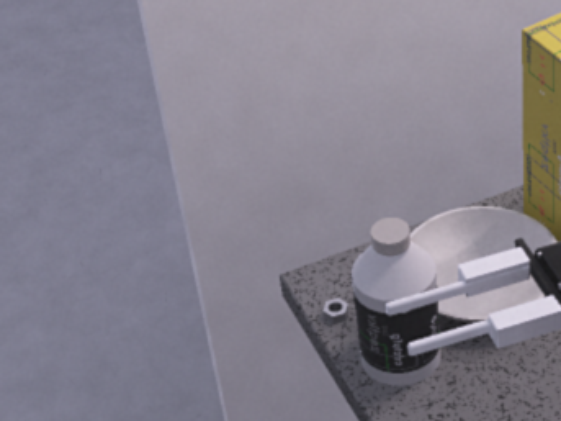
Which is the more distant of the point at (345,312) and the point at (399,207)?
the point at (399,207)
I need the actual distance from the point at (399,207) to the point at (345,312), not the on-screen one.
around 49 cm
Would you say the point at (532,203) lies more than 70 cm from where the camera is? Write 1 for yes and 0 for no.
1
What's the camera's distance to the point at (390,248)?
around 116 cm
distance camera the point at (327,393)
around 192 cm
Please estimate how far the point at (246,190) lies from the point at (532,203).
around 42 cm
